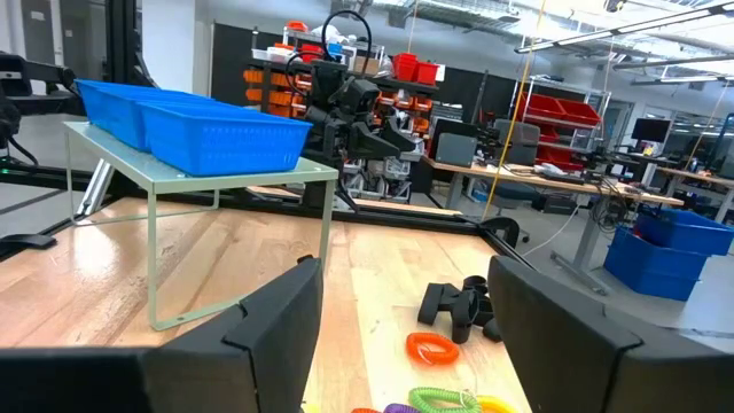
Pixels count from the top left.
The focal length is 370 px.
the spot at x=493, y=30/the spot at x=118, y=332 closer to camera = The spot at x=118, y=332
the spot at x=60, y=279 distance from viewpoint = 41.0 centimeters
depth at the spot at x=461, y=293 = 45.2 centimeters
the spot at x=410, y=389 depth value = 34.0 centimeters
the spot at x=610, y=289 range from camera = 278.5 centimeters
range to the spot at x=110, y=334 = 34.2 centimeters
